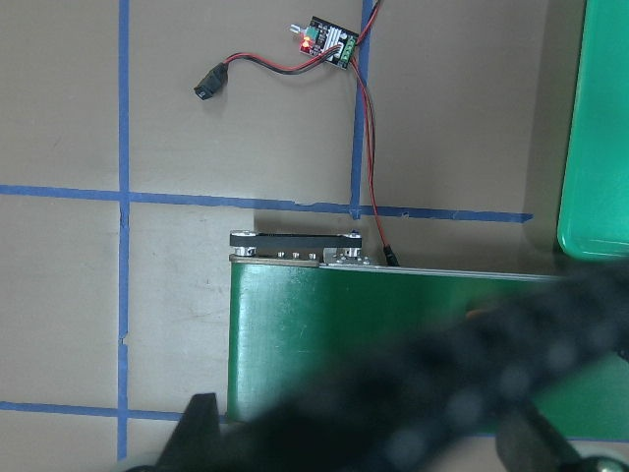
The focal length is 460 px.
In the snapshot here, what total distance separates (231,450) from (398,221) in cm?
38.3

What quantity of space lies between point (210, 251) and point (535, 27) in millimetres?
398

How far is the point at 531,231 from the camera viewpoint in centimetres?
47.5

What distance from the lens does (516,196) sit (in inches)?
18.54

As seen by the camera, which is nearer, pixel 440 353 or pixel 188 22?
pixel 440 353

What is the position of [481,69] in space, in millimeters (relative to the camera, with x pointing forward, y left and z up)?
(456, -164, 169)

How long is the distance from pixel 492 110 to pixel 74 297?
1.571 ft

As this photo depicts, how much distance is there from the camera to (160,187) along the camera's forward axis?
18.60 inches

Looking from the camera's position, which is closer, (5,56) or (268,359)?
(268,359)

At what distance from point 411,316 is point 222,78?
0.29m

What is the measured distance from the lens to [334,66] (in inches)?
17.95

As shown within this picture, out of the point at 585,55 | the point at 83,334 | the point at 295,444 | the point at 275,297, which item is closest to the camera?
the point at 295,444

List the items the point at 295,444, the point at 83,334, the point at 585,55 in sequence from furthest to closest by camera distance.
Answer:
the point at 83,334 → the point at 585,55 → the point at 295,444

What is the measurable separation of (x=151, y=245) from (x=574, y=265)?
17.52 inches

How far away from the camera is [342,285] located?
16.19 inches

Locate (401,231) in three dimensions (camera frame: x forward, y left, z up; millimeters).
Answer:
(476, -88, 7)

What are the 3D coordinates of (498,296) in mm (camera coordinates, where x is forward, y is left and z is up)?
(410, -163, -53)

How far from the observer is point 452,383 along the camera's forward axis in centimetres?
13.1

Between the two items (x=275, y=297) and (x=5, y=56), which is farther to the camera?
(x=5, y=56)

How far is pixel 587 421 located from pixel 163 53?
0.54m

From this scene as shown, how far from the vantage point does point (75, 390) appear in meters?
0.50

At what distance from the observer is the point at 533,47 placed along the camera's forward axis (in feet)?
1.49

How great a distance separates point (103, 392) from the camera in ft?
1.64
